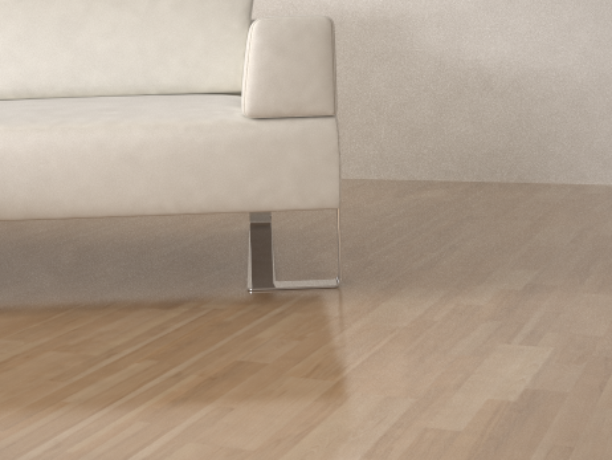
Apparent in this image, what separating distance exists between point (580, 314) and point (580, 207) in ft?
4.13

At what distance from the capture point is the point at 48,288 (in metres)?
2.60

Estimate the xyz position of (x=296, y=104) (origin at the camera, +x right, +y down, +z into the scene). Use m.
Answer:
(-0.02, -0.25, 2.31)

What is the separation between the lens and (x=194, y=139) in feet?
7.59

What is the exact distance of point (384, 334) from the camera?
2.15m

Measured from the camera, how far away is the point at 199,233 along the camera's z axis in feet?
10.5

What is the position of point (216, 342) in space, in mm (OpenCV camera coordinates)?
(-160, 195, 2130)

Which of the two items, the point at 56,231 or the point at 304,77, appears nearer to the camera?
the point at 304,77

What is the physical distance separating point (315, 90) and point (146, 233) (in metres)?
1.07

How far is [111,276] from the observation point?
2.70 metres

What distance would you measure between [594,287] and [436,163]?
5.49 feet

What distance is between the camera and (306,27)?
229 cm

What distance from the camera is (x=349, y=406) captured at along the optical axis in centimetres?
177

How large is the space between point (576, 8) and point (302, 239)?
139cm

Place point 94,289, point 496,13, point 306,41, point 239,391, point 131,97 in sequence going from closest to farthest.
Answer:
point 239,391 < point 306,41 < point 94,289 < point 131,97 < point 496,13

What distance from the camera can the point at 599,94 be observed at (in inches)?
151

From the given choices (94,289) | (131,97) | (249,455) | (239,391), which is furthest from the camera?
(131,97)

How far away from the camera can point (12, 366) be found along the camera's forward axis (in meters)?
2.02

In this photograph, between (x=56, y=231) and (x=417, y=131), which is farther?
(x=417, y=131)

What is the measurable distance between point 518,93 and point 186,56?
1470mm

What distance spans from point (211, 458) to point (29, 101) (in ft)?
4.49

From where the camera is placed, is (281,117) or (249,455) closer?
(249,455)

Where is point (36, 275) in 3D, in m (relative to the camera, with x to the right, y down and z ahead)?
(-0.63, 0.10, 2.74)
